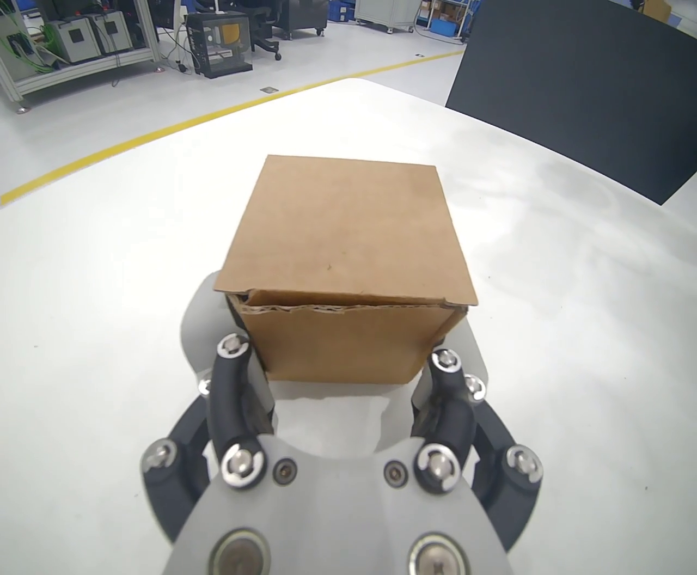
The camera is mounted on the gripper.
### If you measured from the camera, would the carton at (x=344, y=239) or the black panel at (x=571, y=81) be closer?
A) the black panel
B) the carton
B

